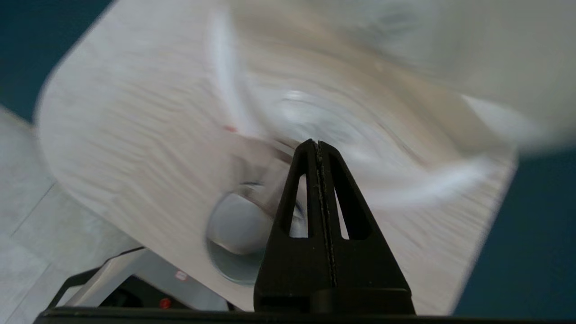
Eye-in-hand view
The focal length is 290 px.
Question: What's the depth to point (75, 124) (m)? Digits only.
Answer: 0.411

Question: Is it point (413, 197) or point (32, 171) that's closer to the camera?
Answer: point (413, 197)

Question: From this vantage point, how far off is point (355, 49) (m)? Digits only.
Answer: 0.420

Question: From the camera, how far is point (176, 58) (m)? Digits only.
Answer: 0.439

Question: What is the depth value of point (224, 185) (m)? Digits only.
Answer: 0.404

Question: Camera distance of point (127, 168) (m)? Digits only.
Answer: 0.402

